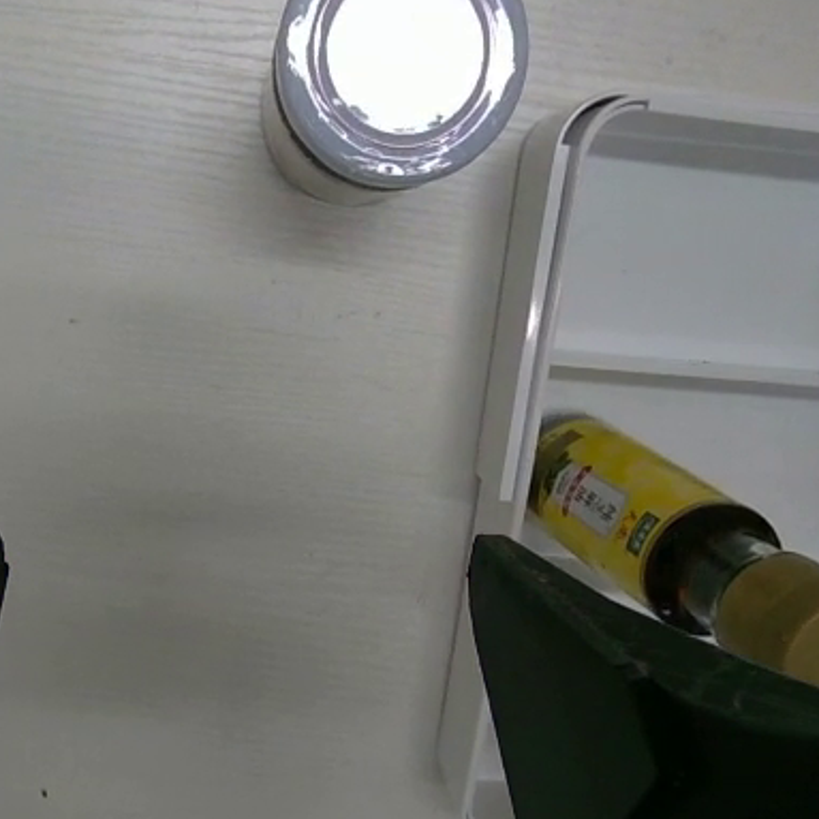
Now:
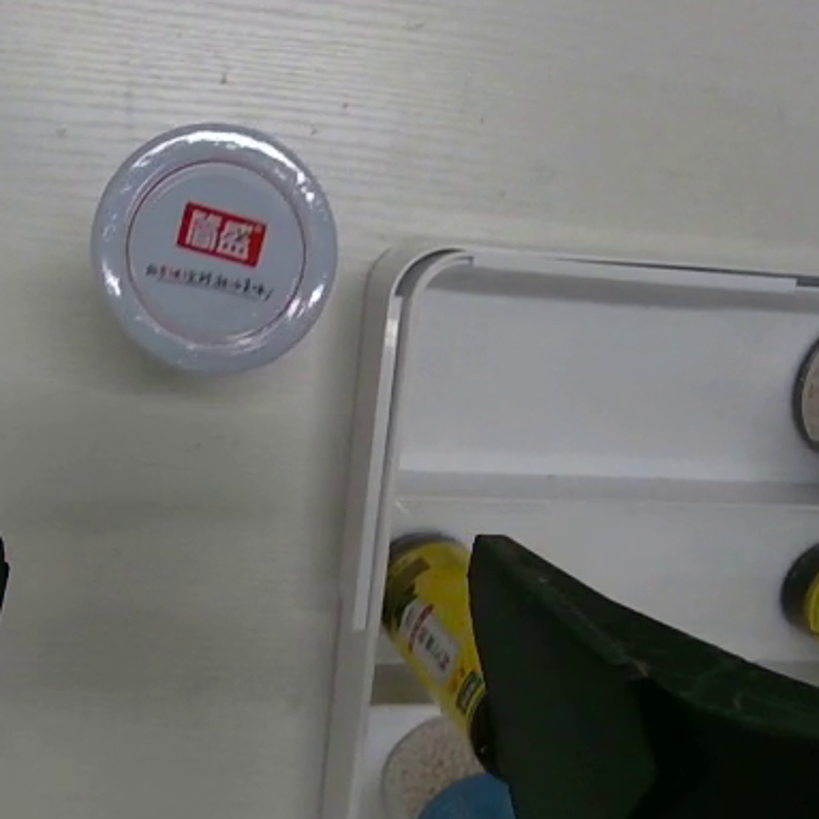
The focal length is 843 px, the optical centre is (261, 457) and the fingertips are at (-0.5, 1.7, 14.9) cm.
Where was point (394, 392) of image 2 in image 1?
[555, 255]
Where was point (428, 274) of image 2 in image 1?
[599, 120]
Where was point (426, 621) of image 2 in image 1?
[584, 480]
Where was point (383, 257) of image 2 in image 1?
[539, 125]
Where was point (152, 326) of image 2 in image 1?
[334, 125]
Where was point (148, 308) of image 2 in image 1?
[331, 106]
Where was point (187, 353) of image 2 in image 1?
[363, 159]
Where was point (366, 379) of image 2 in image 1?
[520, 250]
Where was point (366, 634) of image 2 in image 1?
[513, 504]
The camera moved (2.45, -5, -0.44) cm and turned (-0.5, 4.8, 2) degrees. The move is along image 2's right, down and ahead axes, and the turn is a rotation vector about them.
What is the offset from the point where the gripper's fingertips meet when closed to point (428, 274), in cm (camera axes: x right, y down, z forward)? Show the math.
Same point in image 1: (599, 120)
Lens distortion: small
With the camera's turn undone = (599, 120) rotated by (0.5, -4.8, -2) degrees = (509, 111)
Disparity in y = 111 - 274 = -163 px
Pixels from centre = 111 - 457 = -346 px
Depth = (focal length * move down - pixels from centre * move ahead) / disparity = (843 * (-5) - (-346) * (-0.44)) / (-163) = (-4215 - 152.24) / (-163) = -4367.24 / (-163) = 26.8 cm
Right of the camera = (x - centre x) * depth / focal length = (428 - 261) * 26.8 / 843 = 5.3 cm
Down from the camera = (y - centre y) * depth / focal length = (274 - 457) * 26.8 / 843 = -5.8 cm
Offset = (right, down, depth) - fingertips = (5.3, -5.8, 26.8) - (-0.5, 1.7, 14.9) = (5.8, -7.5, 11.9) cm
Between the fingers? no
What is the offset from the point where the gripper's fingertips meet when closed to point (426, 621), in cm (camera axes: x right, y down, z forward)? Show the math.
Same point in image 1: (584, 480)
Lens distortion: small
With the camera's turn undone = (584, 480) rotated by (0.5, -4.8, -2) degrees = (506, 462)
Disparity in y = 462 - 621 = -159 px
Pixels from centre = 462 - 457 = 5 px
Depth = (focal length * move down - pixels from centre * move ahead) / disparity = (843 * (-5) - 5 * (-0.44)) / (-159) = (-4215 - (-2.2)) / (-159) = -4212.8 / (-159) = 26.5 cm
Right of the camera = (x - centre x) * depth / focal length = (426 - 261) * 26.5 / 843 = 5.2 cm
Down from the camera = (y - centre y) * depth / focal length = (621 - 457) * 26.5 / 843 = 5.2 cm
Offset = (right, down, depth) - fingertips = (5.2, 5.2, 26.5) - (-0.5, 1.7, 14.9) = (5.7, 3.5, 11.6) cm
Between the fingers? no
